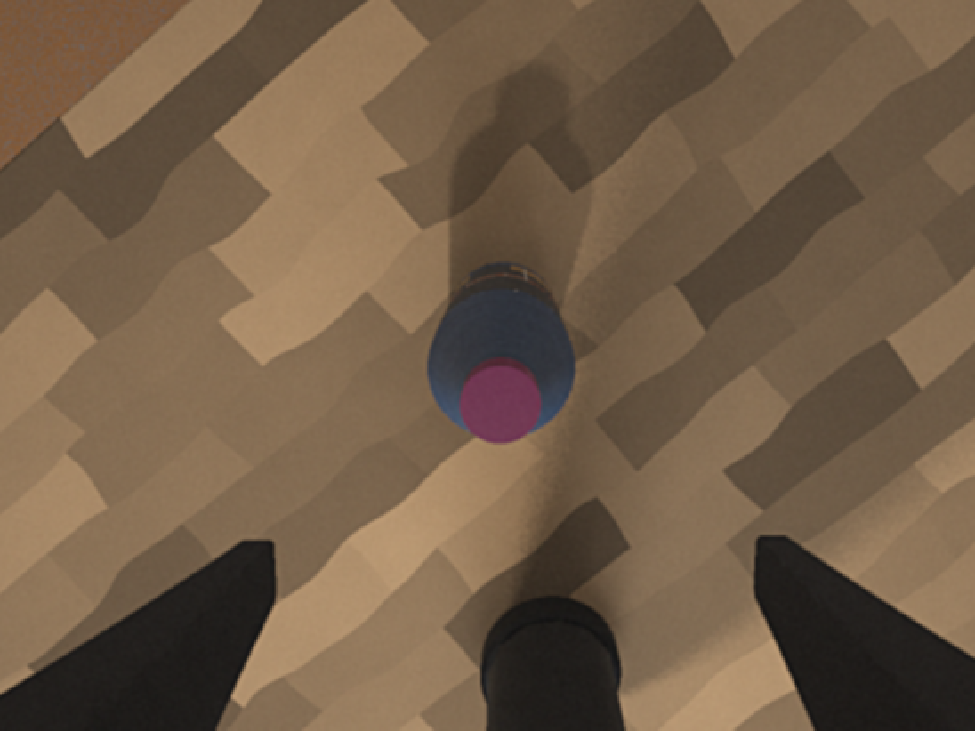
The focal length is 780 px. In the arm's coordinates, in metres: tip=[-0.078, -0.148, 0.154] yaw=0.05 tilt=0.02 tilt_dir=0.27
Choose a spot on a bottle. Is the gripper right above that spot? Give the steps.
Bottle: pixel (502, 342)
Spot straight below the gripper: (511, 299)
Error right in the picture: about -0.004 m
Error up in the picture: about -0.013 m
Picture right, in the arm's axes = (cos(yaw), sin(yaw)) = (cos(0.05), sin(0.05)) = (0.999, 0.050)
Picture up, in the arm's axes = (-sin(yaw), cos(yaw)) = (-0.050, 0.999)
Move = error right * picture right + error up * picture up = -0.004 * (0.999, 0.050) + (-0.013) * (-0.050, 0.999) = (-0.003, -0.013) m
Target = tip + move = (-0.078, -0.148) + (-0.003, -0.013) = (-0.081, -0.161) m
Distance to move = sqrt((-0.003)^2 + (-0.013)^2) = 0.013 m
Lined up (within 0.02 m)? 0.013 < 0.02, so yes
